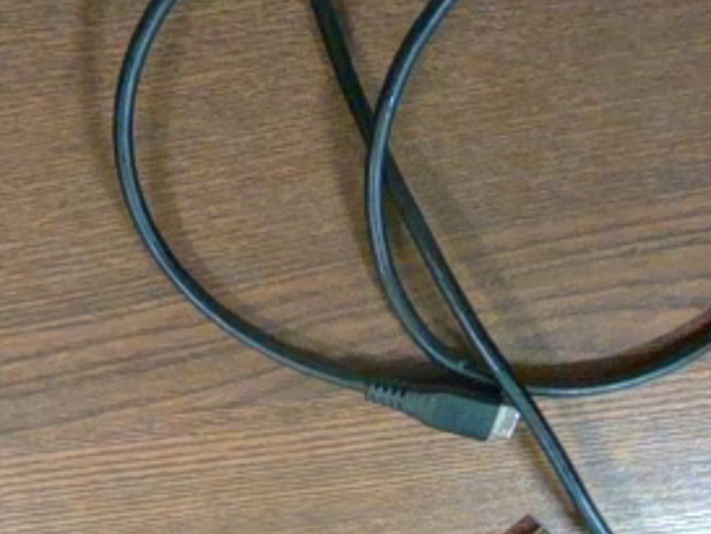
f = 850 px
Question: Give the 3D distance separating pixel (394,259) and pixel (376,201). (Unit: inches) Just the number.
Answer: 0.7

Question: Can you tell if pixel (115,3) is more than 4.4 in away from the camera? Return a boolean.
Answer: True

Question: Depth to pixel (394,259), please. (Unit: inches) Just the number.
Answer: 9.9

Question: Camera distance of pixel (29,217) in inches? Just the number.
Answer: 9.6

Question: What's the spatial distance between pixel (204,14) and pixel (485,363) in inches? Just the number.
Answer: 5.1

